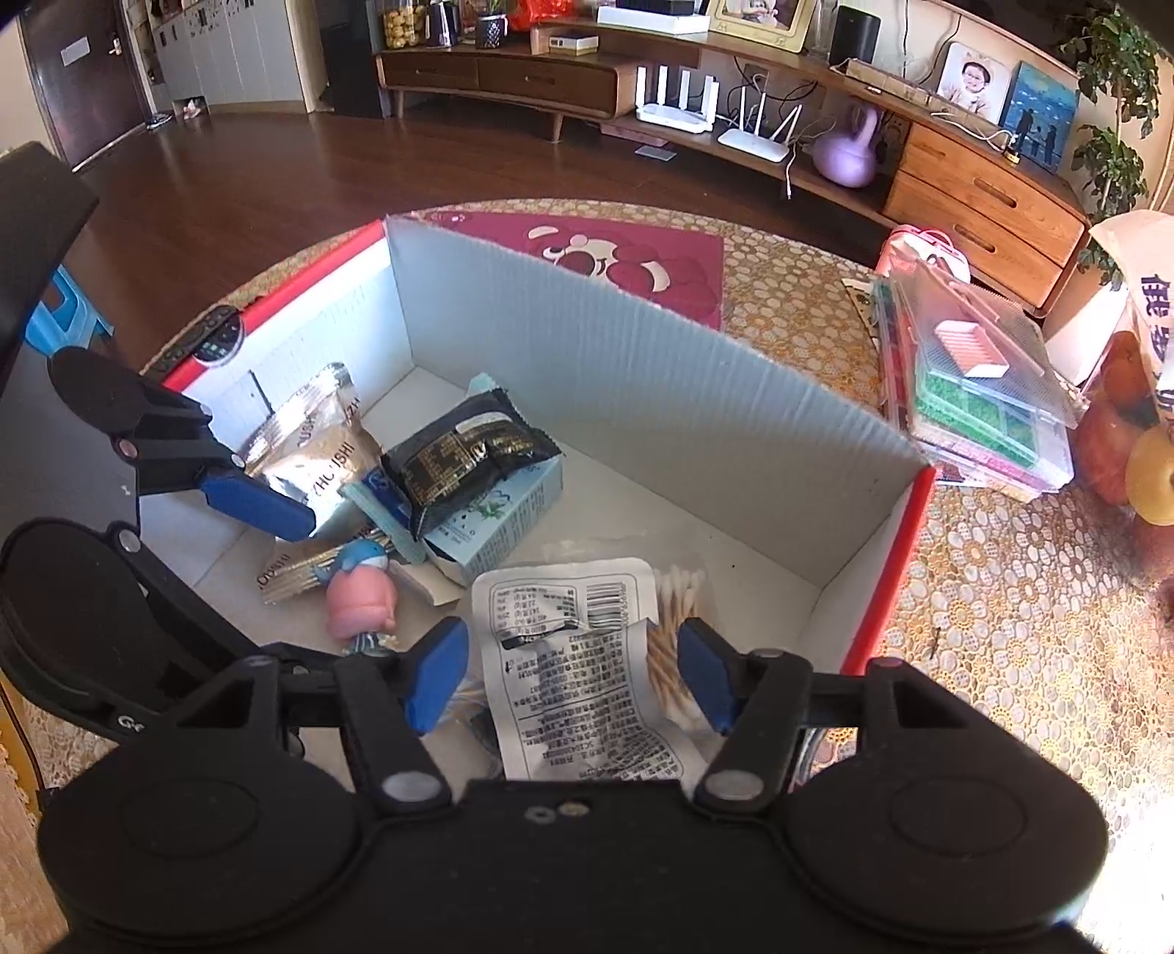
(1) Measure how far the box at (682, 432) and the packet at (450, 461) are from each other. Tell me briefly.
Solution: Roughly 4.0 inches in a straight line.
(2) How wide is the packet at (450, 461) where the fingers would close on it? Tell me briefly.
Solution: 1.5 inches wide.
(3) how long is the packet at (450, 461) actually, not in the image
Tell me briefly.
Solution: I'd say 2.4 inches.
